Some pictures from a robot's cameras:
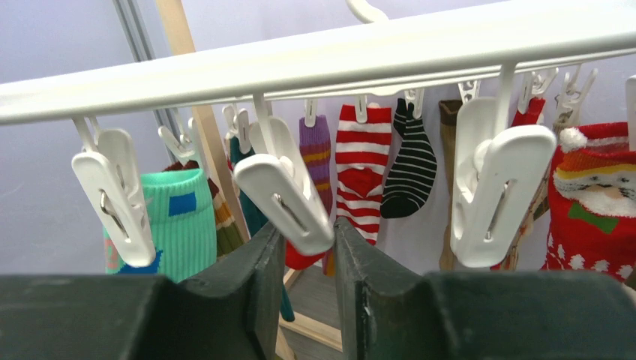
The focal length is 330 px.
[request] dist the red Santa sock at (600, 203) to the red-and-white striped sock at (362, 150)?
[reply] 11.2 inches.
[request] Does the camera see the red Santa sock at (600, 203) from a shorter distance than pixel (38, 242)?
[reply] Yes.
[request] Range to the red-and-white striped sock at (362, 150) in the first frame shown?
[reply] 18.2 inches.
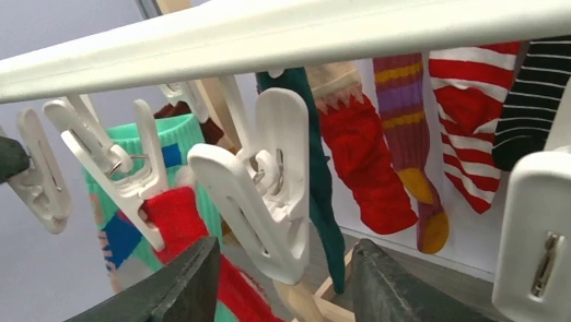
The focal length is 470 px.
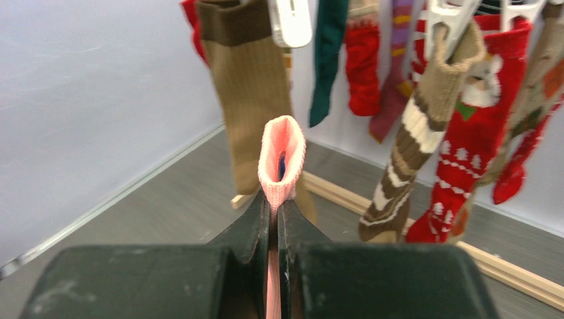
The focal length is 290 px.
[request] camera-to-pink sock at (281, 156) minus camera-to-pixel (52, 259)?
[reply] -16.1 inches.
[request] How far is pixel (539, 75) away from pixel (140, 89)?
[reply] 28.8 inches.
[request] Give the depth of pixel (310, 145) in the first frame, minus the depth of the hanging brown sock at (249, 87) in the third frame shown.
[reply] 9.0 inches.
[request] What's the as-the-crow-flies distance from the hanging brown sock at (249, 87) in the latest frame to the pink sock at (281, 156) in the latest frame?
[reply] 4.9 inches.
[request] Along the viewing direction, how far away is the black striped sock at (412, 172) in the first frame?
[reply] 18.1 inches.
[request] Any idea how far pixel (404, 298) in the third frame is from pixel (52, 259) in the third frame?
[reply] 28.2 inches.
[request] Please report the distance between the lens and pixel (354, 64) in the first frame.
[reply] 3.1 inches.
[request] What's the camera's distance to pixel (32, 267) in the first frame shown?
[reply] 21.8 inches.
